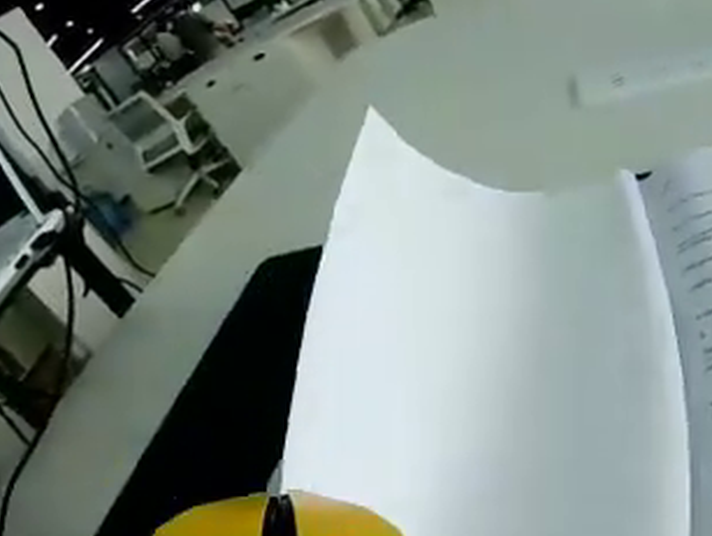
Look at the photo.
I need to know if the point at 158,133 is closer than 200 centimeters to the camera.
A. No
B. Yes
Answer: A
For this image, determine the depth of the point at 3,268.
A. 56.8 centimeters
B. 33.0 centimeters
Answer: B
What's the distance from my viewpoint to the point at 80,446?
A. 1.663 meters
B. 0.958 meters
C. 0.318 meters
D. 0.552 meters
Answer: C
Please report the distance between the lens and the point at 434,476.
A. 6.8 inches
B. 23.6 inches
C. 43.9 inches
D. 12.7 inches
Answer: A
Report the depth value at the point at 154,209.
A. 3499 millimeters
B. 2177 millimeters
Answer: A
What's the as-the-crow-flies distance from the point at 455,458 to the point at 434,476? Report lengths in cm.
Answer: 1.2 centimeters.
